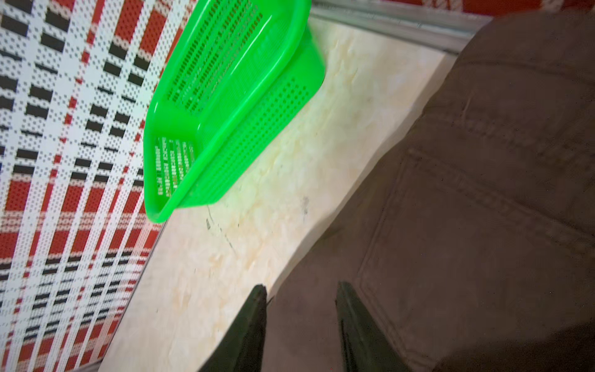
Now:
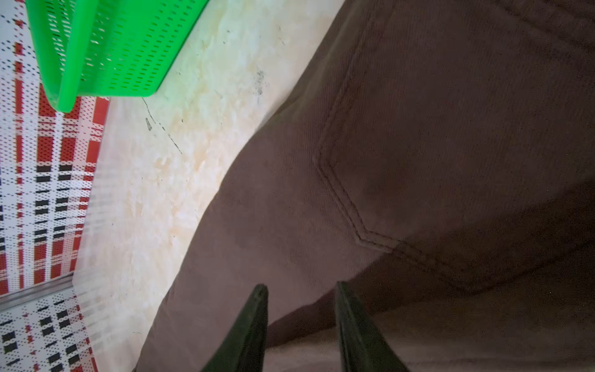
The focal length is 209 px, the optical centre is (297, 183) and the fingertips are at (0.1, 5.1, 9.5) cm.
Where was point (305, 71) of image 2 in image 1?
[343, 205]
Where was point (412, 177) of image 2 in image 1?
[437, 303]
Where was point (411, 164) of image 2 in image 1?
[434, 292]
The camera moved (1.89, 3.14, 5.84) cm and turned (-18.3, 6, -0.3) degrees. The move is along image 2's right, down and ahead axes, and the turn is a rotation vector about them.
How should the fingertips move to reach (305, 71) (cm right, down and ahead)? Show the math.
Match in image 1: (343, 205)
Lens distortion: small, but non-square pixels can throw off triangulation
Estimated depth ≈ 15.4 cm
Right of the camera ≈ 0.6 cm
Down from the camera ≈ -7.7 cm
From the fingertips = (right, down, depth) - fingertips = (0.6, -7.7, 15.4) - (0.1, 5.1, 9.5) = (0.5, -12.8, 5.9) cm
Would the fingertips close on that exact spot? no
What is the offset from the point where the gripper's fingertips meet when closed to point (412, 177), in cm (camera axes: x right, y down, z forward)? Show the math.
Match in image 1: (437, 303)
Lens distortion: small, but non-square pixels can throw off triangulation
Estimated depth ≈ 11.7 cm
Right of the camera = (x - centre x) · depth / focal length = (412 - 297) · 11.7 / 209 = 6.4 cm
Down from the camera = (y - centre y) · depth / focal length = (177 - 183) · 11.7 / 209 = -0.3 cm
From the fingertips = (right, down, depth) - fingertips = (6.4, -0.3, 11.7) - (0.1, 5.1, 9.5) = (6.3, -5.4, 2.2) cm
Would the fingertips close on that exact spot? no
